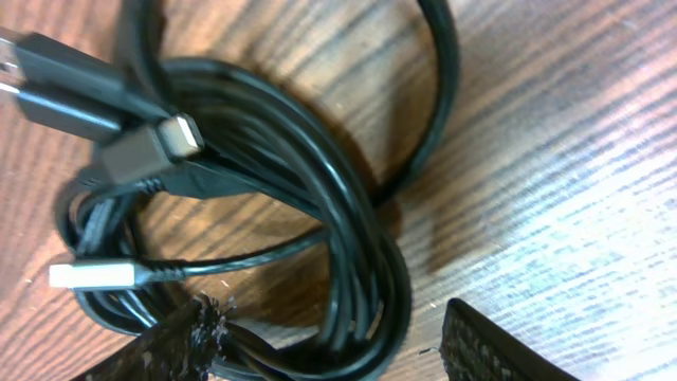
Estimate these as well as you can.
Prompt: What's the distance to the surface at (x=610, y=252) from the camera position? Answer in a sentence.
Response: I'd estimate 3.8 inches.

Prompt: How far into the scene is the surface at (x=306, y=78), counting from the camera? Tell me briefly.
Response: Close to 3.9 inches.

Prompt: Which lies at the greater depth: the surface at (x=532, y=148) or the surface at (x=133, y=231)? Answer in a sentence.
Response: The surface at (x=133, y=231) is the more distant one.

Prompt: How far away from the viewer does the surface at (x=538, y=344) sit? Tell me briefly.
Response: Depth: 4.4 inches.

Prompt: Find the real distance, not the image one, between the surface at (x=96, y=309) and the surface at (x=532, y=148). Answer in a sentence.
Response: It comes to 6.1 inches.

Prompt: Is the surface at (x=467, y=332) or the surface at (x=96, y=309) the nearer one? Tell me briefly.
Response: Closer: the surface at (x=467, y=332)

